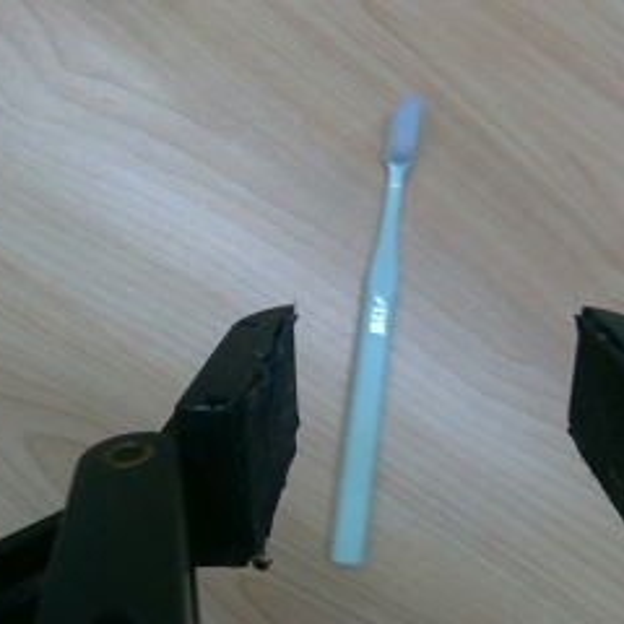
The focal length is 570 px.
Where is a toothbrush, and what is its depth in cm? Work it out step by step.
Location: (401, 146)
Edges: (346, 562), (405, 98)
Size in the image = √((405 − 346)² + (562 − 98)²) = 468 px
True size ≈ 18.7 cm
Depth = focal length × true size / size in the image = 570 × 18.7 / 468 = 22.8 cm
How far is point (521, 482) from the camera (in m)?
0.23
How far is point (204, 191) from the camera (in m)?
0.22
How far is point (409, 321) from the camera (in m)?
0.23
